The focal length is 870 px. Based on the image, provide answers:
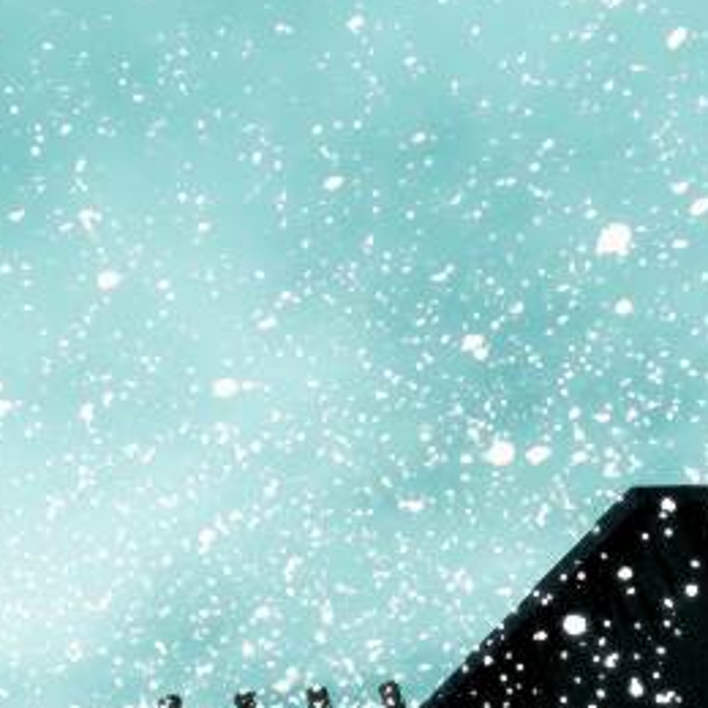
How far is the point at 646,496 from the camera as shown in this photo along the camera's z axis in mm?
28703

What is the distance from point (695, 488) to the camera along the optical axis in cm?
2976

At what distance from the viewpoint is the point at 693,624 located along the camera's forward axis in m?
26.7

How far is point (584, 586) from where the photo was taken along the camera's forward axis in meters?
32.1
